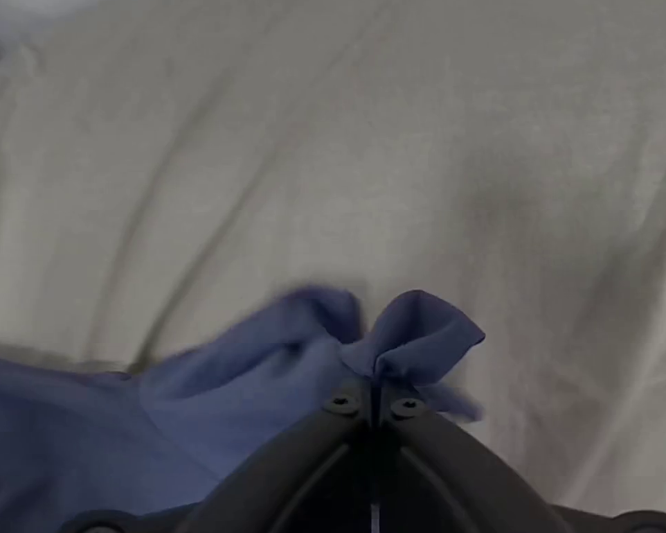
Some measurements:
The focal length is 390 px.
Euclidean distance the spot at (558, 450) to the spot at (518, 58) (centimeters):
27.9
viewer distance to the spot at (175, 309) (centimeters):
25.6
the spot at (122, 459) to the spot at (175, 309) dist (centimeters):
10.8
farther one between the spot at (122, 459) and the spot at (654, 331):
spot at (122, 459)
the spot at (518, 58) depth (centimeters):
25.9
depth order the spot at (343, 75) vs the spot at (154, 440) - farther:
spot at (343, 75)
